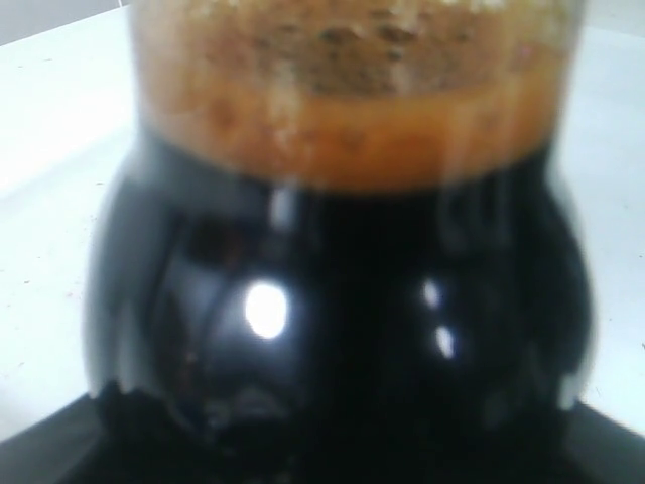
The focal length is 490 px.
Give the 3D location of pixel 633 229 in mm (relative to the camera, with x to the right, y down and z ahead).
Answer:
(193, 6, 310)

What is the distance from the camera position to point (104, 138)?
0.399m

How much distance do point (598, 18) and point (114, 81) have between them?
564mm

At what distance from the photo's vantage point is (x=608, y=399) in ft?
0.720

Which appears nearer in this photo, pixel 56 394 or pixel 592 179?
pixel 56 394

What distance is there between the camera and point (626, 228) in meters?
0.311

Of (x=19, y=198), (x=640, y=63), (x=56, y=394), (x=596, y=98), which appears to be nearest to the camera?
(x=56, y=394)

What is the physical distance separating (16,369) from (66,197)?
139 mm

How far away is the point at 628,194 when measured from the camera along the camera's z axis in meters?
0.339

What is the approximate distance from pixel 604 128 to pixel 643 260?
0.532 ft

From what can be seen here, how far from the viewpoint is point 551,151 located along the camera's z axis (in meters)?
0.387

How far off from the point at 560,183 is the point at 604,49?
27.8cm

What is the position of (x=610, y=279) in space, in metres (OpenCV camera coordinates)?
(0.160, 0.033, 0.277)

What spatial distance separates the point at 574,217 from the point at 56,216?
336 millimetres

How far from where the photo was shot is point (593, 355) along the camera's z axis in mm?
239

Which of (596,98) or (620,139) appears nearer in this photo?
(620,139)

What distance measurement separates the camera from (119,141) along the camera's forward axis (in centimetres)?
39.5

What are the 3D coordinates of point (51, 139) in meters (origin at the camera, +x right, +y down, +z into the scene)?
(-0.213, -0.063, 0.396)

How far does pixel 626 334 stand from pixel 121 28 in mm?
567

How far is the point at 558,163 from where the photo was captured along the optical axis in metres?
0.372

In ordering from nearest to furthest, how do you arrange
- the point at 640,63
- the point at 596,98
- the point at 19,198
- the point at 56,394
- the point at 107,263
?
the point at 56,394 → the point at 107,263 → the point at 19,198 → the point at 596,98 → the point at 640,63

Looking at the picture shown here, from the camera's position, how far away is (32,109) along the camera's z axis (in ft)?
1.418

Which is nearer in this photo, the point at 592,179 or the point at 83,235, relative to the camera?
the point at 83,235
